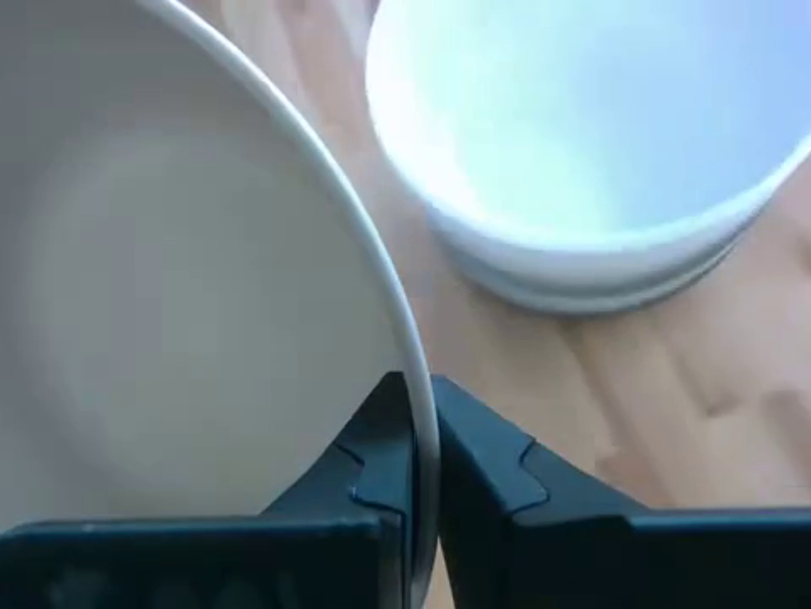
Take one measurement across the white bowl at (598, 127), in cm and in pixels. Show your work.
Actual span ≈ 13.4 cm
Edge pixels: (389, 156), (805, 156)
Apparent span = 805 - 389 = 416 px
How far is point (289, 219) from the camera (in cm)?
12.2
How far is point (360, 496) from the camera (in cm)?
6.2
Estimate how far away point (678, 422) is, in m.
0.274
